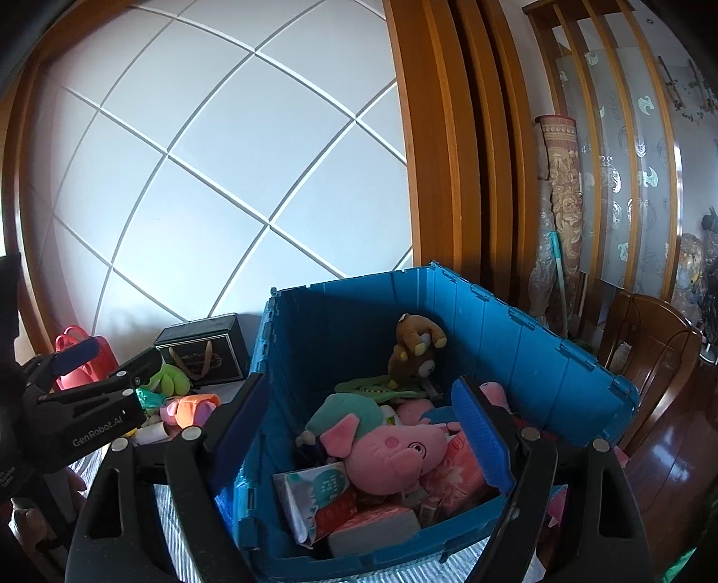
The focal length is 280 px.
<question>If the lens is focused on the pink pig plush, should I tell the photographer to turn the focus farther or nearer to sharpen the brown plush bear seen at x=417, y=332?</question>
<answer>Farther</answer>
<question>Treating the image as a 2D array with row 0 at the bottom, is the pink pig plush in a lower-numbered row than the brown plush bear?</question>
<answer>Yes</answer>
